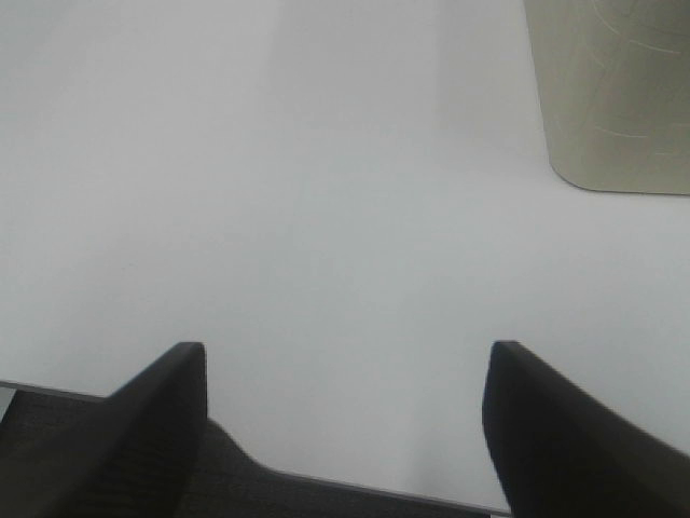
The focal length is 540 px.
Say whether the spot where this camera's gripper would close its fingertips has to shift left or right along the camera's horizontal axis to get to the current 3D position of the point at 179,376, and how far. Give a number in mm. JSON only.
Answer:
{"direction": "left", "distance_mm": 31}

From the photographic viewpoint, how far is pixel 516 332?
0.34 metres

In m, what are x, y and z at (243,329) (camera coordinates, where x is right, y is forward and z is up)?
(-0.066, 0.351, -0.058)

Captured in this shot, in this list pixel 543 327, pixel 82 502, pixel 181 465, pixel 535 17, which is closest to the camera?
pixel 82 502

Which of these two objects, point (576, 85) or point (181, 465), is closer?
point (181, 465)

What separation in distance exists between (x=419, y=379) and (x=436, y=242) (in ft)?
0.33

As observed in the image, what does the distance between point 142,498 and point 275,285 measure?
0.28 meters

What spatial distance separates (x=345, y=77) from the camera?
47.5 centimetres

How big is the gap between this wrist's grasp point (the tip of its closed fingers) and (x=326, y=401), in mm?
215

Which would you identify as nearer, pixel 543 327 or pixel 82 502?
pixel 82 502

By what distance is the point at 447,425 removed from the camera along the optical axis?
31.5cm

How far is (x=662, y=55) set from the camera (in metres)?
0.29

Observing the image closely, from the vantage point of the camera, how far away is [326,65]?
1.591 ft

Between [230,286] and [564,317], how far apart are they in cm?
22.1

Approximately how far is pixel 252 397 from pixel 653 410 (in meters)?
0.23

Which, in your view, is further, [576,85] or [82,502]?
[576,85]

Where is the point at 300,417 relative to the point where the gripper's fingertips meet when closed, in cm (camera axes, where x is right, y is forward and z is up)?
(-2.7, 20.0, -7.3)

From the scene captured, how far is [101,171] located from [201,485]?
255 millimetres

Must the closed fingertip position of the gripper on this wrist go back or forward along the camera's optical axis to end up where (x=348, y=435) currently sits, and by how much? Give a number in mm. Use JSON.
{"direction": "forward", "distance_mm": 194}

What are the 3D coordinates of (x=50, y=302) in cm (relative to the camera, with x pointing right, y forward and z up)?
(-19.9, 36.8, -4.2)

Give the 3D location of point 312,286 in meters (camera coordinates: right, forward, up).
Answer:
(-0.023, 0.367, -0.031)

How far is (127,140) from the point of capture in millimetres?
445

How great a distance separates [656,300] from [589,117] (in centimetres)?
12.6

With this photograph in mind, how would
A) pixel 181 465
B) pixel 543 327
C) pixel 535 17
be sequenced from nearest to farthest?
pixel 181 465 < pixel 543 327 < pixel 535 17

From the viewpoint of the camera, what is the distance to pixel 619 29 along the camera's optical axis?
29.7cm

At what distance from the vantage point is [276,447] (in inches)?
12.29

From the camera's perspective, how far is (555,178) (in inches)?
16.04
